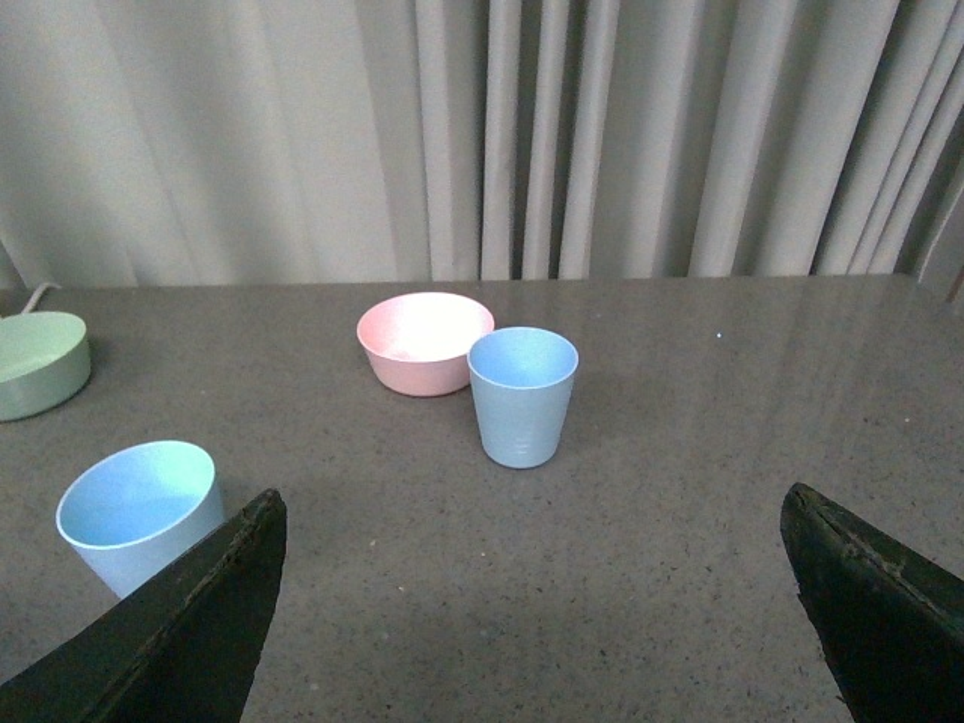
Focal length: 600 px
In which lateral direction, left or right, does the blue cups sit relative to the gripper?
left

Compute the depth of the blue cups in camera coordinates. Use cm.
35.3

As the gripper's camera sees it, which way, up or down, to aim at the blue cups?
down

